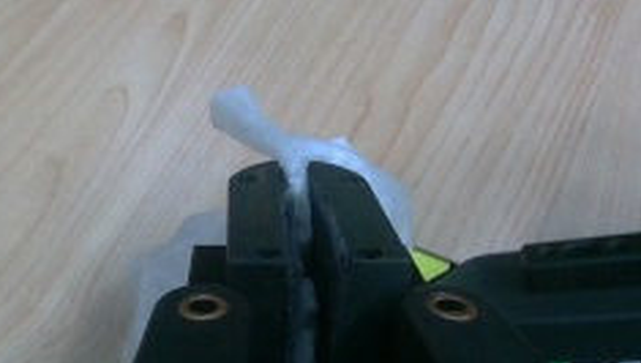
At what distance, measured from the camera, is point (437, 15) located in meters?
0.288

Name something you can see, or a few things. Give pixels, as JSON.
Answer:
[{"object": "crumpled white wipe", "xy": [279, 140]}]

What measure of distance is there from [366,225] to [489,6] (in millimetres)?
237

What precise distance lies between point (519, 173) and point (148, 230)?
0.147m

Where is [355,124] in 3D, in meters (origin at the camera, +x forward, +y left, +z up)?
(0.249, -0.014, 0.023)

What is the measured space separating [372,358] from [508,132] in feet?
0.644

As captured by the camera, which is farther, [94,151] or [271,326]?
[94,151]

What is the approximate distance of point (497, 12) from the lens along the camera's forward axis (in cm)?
29.4

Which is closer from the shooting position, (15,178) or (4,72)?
(15,178)

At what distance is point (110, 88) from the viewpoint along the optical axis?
9.45 inches

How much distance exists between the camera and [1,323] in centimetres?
18.5

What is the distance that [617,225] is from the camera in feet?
0.797

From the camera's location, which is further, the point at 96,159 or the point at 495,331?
the point at 96,159

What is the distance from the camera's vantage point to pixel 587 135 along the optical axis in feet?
0.864

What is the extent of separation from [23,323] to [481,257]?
153mm

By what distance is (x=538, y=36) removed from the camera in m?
0.289

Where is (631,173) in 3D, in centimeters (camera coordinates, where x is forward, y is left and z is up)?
(25.7, -12.3, 0.3)

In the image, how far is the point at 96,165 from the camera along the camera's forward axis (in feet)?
0.725
